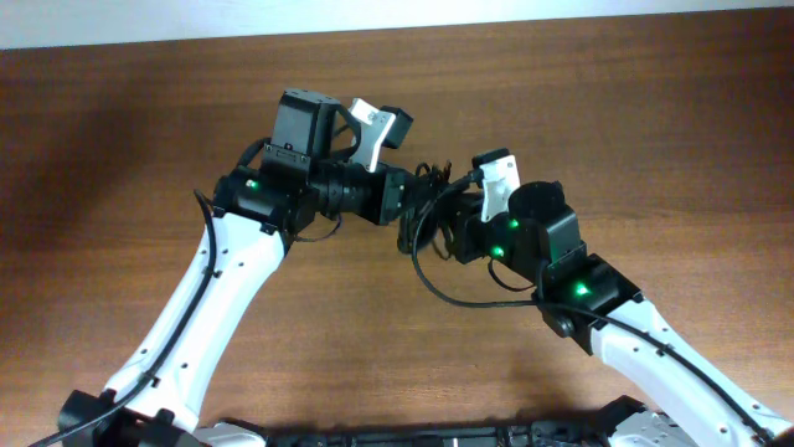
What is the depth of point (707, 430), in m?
0.456
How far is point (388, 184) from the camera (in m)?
0.612
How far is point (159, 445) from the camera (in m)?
0.391
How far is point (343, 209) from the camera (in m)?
0.625
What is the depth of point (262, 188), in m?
0.516
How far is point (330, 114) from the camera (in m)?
0.567
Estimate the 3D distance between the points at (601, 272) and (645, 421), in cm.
21.3
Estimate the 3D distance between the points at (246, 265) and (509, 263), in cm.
31.8
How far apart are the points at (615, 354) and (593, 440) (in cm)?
22.5
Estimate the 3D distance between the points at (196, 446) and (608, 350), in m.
0.372
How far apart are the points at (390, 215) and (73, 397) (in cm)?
34.0
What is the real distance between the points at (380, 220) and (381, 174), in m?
0.050
